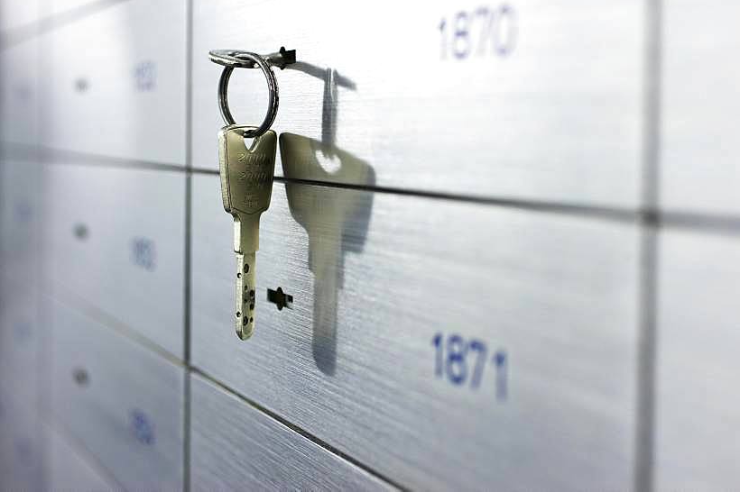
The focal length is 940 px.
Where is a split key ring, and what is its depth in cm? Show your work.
Pixel: (269, 77)
Endpoints: (250, 51), (251, 136)
Apparent size = √((251 - 250)² + (136 - 51)²) = 85 px
Actual size ≈ 2.5 cm
Distance = focal length · actual size / apparent size = 940 · 2.5 / 85 = 27.6 cm
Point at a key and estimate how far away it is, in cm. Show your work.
Pixel: (245, 209)
Endpoints: (245, 339), (246, 126)
Apparent size = √((246 - 245)² + (339 - 126)²) = 213 px
Actual size ≈ 6.4 cm
Distance = focal length · actual size / apparent size = 940 · 6.4 / 213 = 28.2 cm
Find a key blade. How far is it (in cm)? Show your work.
Pixel: (245, 296)
Endpoints: (244, 340), (245, 253)
Apparent size = √((245 - 244)² + (340 - 253)²) = 87 px
Actual size ≈ 2.6 cm
Distance = focal length · actual size / apparent size = 940 · 2.6 / 87 = 28.1 cm
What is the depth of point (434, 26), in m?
0.251
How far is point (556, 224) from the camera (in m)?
0.226
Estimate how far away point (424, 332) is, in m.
0.255
